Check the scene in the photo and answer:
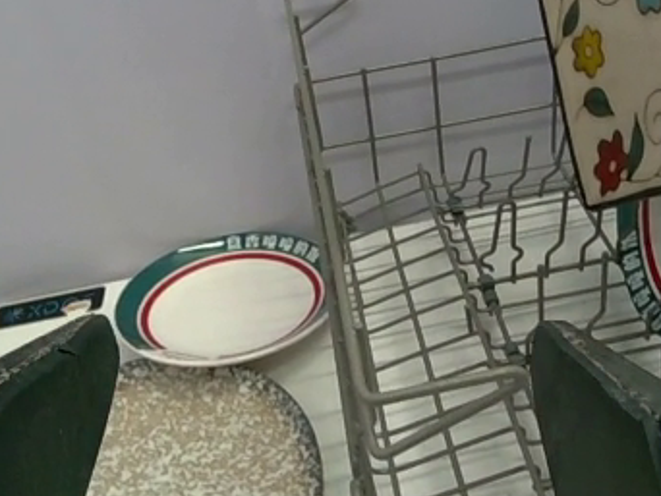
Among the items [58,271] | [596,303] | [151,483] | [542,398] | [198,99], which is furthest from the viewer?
[58,271]

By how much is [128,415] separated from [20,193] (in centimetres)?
23.2

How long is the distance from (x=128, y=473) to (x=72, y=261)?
258mm

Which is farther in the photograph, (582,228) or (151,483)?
(582,228)

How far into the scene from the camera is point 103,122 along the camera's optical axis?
2.145ft

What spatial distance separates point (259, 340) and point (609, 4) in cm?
36.9

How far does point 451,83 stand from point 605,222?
186mm

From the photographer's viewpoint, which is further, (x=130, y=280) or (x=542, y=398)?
(x=130, y=280)

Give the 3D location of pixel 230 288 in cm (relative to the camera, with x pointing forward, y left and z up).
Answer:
(70.1, 9.1, -3.7)

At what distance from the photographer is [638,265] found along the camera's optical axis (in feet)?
1.834

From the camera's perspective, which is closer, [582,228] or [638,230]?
[638,230]

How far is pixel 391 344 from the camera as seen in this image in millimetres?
607

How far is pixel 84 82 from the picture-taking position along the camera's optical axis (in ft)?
2.063

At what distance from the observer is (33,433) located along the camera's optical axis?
11.4cm

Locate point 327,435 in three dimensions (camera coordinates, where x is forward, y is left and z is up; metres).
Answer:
(0.557, 0.002, -0.138)

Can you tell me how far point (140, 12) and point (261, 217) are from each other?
22.4 centimetres

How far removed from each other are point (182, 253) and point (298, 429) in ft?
0.825

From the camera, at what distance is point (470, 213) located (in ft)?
2.344

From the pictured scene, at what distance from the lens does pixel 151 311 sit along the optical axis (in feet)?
2.239

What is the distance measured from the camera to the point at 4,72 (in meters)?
0.614

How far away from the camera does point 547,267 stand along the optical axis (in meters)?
0.619

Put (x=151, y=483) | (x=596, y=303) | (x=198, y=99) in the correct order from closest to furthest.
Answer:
(x=151, y=483), (x=596, y=303), (x=198, y=99)

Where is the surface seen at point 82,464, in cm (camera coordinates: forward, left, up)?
(13.3, 4.3, -3.8)
